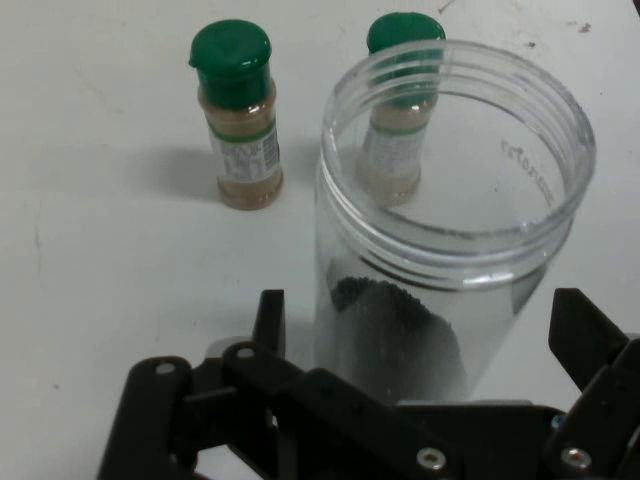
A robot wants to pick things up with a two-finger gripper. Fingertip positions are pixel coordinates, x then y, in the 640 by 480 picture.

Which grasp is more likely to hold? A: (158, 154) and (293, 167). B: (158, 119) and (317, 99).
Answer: B

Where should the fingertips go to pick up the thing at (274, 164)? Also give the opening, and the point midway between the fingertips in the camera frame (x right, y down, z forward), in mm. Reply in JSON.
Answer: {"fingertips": [[174, 102], [297, 88]], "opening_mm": 60, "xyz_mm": [-41, -71, 297]}

